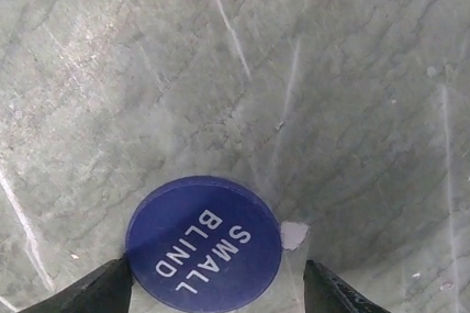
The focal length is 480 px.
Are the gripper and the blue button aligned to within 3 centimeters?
Yep
